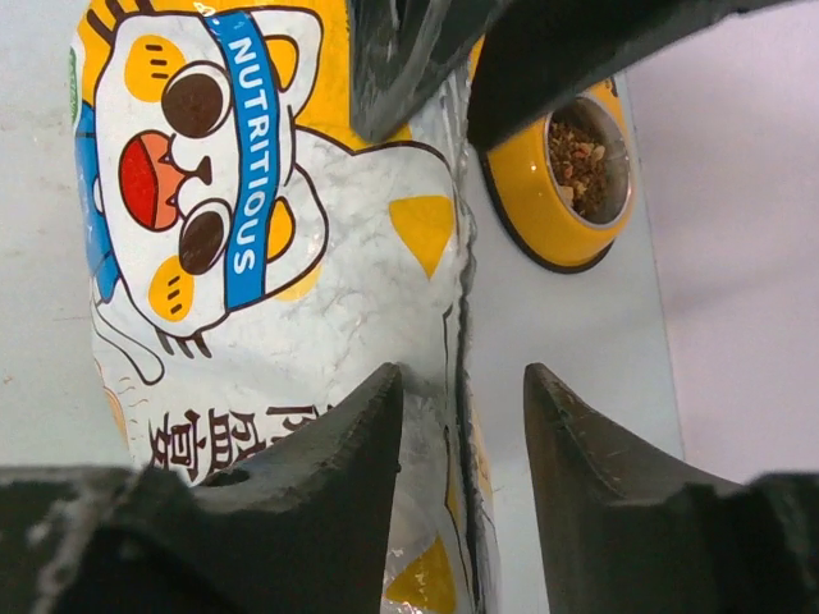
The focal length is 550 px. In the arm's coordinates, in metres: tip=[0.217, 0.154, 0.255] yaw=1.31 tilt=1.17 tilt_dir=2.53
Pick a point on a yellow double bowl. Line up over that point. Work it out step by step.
Yellow double bowl: at (564, 242)
Spot straight below the gripper: (454, 374)
Error right in the picture ≈ 0.313 m
Error up in the picture ≈ 0.142 m
Picture right, in the arm's axes = (cos(yaw), sin(yaw)) = (cos(1.31), sin(1.31)) = (0.258, 0.966)
Picture up, in the arm's axes = (-sin(yaw), cos(yaw)) = (-0.966, 0.258)
Move = error right × picture right + error up × picture up = 0.313 × (0.258, 0.966) + 0.142 × (-0.966, 0.258) = (-0.056, 0.339) m
Goal = tip + move = (0.217, 0.154) + (-0.056, 0.339) = (0.161, 0.493) m
Distance to move = √((-0.056)² + 0.339²) = 0.344 m
Already lined up (within 0.02 m)? 0.344 ≥ 0.02, so no
